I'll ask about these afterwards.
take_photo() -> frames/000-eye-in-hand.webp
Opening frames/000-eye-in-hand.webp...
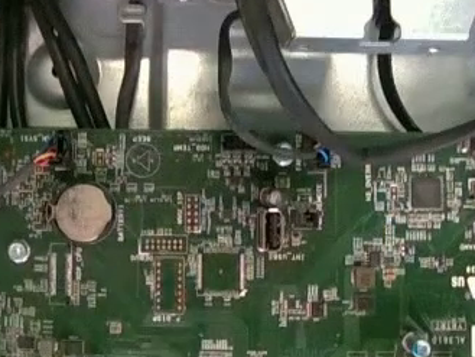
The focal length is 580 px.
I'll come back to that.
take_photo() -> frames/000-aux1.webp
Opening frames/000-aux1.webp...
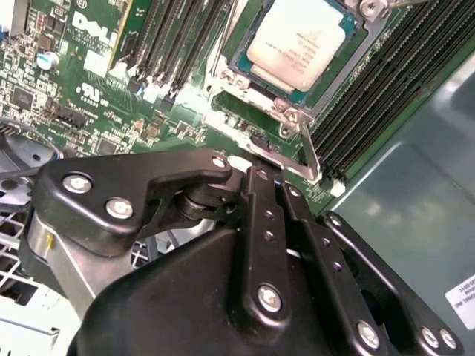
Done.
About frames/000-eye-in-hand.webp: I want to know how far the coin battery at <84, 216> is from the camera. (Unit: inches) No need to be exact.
8

